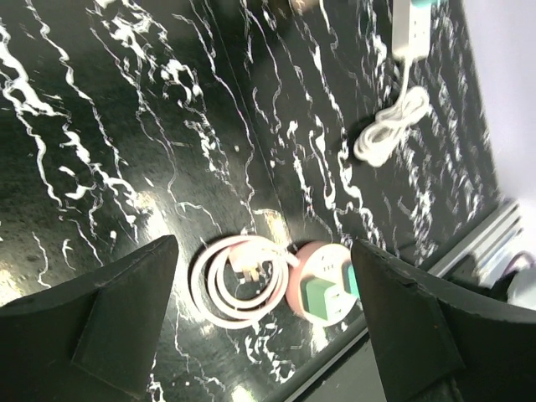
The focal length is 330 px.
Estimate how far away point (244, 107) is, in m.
0.368
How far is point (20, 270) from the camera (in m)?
0.265
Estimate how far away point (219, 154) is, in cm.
35.5
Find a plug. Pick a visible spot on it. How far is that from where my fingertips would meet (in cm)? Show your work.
Where the fingertips would meet: pixel (265, 246), depth: about 14.9 cm
Plug: pixel (412, 20), depth: about 47.2 cm
Forward = object depth - fingertip depth = 47.2 - 14.9 = 32.3 cm
Right of the fingertips: about 21.1 cm
Down from the fingertips: about -28.8 cm
Straight-line distance = sqrt(forward^2 + right^2 + down^2) = sqrt(32.3^2 + 21.1^2 + (-28.8)^2) = 48.1 cm
